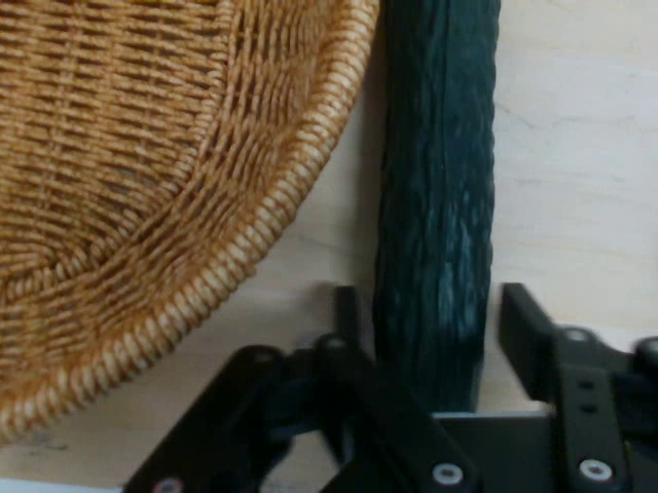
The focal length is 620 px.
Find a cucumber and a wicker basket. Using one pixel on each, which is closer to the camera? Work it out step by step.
Cucumber: pixel (438, 206), depth ≈ 18.4 cm
Wicker basket: pixel (155, 195), depth ≈ 20.7 cm
Depths: 18.4 < 20.7
Answer: cucumber
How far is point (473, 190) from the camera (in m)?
0.186
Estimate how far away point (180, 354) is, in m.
0.206
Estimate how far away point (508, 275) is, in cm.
21.6
